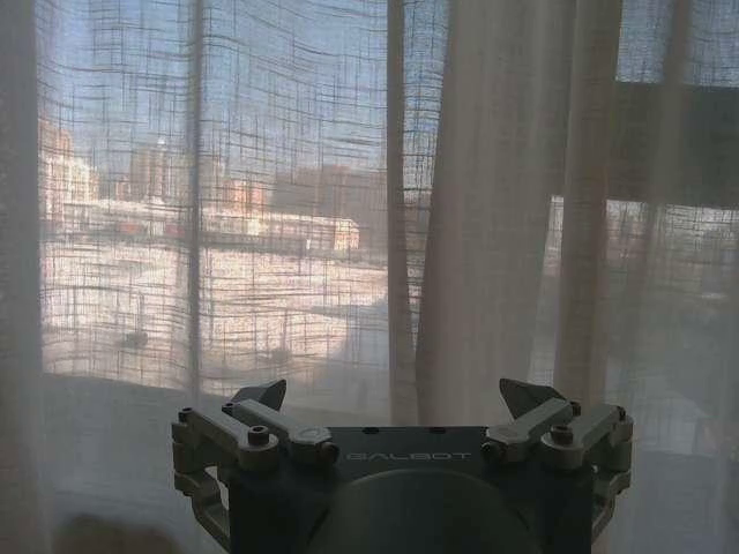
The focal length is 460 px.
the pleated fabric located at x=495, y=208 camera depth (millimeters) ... 667
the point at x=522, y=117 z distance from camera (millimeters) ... 645
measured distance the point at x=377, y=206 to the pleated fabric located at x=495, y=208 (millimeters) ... 177
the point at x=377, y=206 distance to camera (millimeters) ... 695
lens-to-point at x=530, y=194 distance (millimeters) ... 656
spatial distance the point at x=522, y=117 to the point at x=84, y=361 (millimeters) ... 808
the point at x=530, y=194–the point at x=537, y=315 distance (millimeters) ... 178
